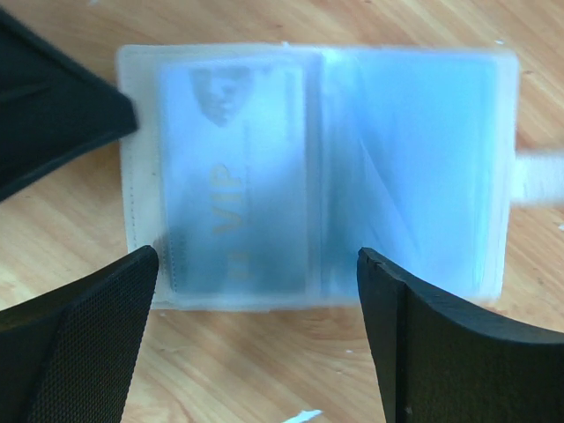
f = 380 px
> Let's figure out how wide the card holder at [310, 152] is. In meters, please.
0.106 meters
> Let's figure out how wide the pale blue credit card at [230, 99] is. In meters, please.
0.057 meters
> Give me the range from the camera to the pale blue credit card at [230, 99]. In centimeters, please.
14.6 centimeters
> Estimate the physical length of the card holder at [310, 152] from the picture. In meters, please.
0.160 meters
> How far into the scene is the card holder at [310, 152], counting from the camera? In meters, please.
0.150 meters
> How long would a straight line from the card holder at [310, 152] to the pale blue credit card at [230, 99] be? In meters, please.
0.037 meters
